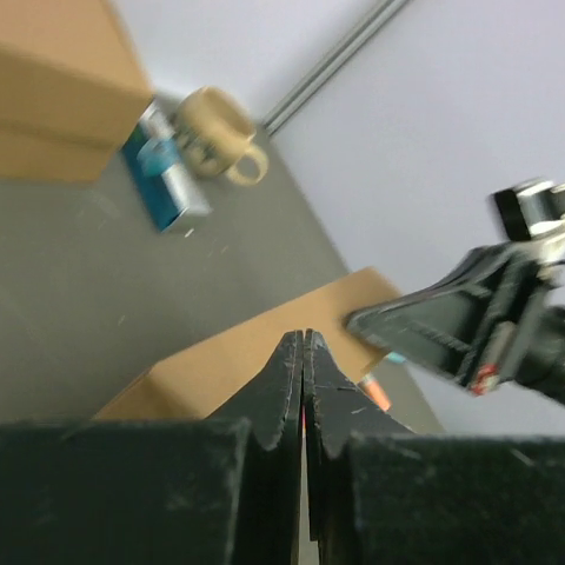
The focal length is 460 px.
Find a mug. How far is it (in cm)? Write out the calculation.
Position in the image: (214, 130)
Endpoints: (195, 91), (238, 184)
Span in pixels = sqrt((238 - 195)^2 + (184 - 91)^2) = 102 px
Physical span ≈ 13.0 cm
Depth = focal length * physical span / span in pixels = 460 * 13.0 / 102 = 58.6 cm
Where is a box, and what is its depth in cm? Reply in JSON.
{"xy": [37, 91], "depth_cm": 34.1}
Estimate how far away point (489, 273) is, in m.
0.30
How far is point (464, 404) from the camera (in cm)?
79.3
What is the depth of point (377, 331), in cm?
30.5
